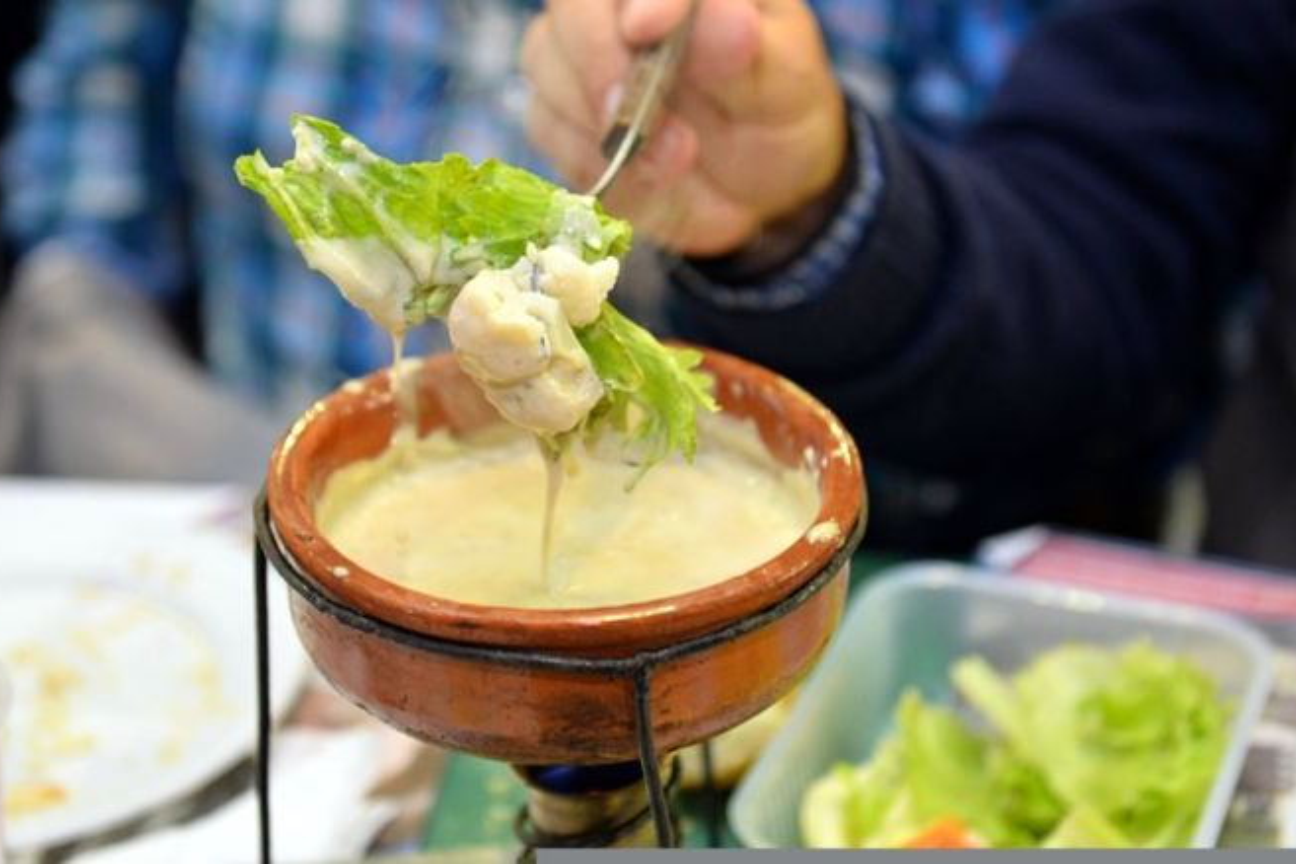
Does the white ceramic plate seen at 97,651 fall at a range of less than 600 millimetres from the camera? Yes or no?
No.
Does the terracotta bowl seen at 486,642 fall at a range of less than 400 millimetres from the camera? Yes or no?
No.
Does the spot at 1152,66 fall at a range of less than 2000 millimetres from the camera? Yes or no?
Yes.
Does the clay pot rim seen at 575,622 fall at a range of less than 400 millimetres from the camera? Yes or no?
No.
